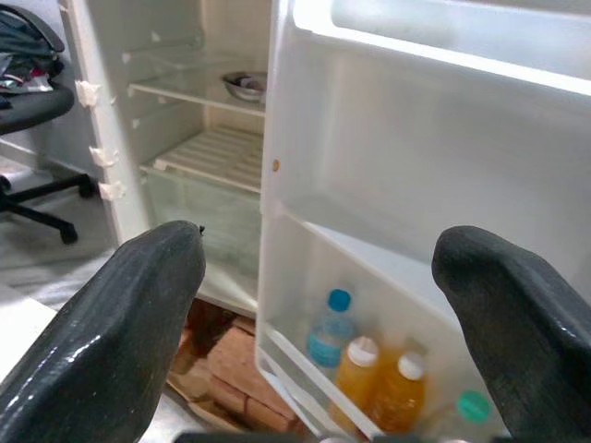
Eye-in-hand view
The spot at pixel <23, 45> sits 112 cm from the camera.
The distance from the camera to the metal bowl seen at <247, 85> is 73 cm.
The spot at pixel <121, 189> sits 83 cm from the camera.
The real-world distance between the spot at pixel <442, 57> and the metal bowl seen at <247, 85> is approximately 53 cm.
